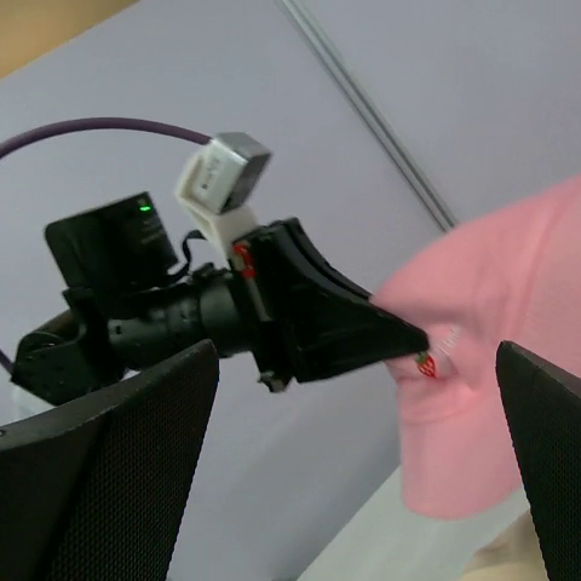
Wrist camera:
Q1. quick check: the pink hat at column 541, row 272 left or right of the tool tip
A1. To center on the pink hat at column 541, row 272, the arm must translate right.

